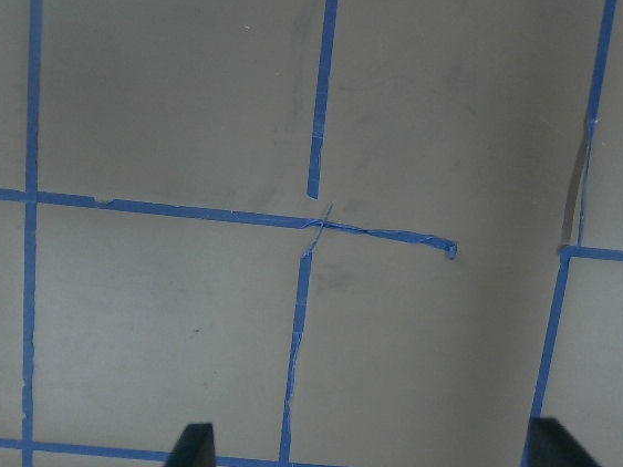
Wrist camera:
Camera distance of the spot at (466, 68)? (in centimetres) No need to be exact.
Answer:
44 cm.
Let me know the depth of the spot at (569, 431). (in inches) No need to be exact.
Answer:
19 in.
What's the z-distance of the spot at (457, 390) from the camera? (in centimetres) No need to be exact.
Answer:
48 cm.
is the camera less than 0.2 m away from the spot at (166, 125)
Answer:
No.
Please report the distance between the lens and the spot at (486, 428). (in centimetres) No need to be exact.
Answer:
49 cm.
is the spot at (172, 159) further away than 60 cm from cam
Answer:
No.
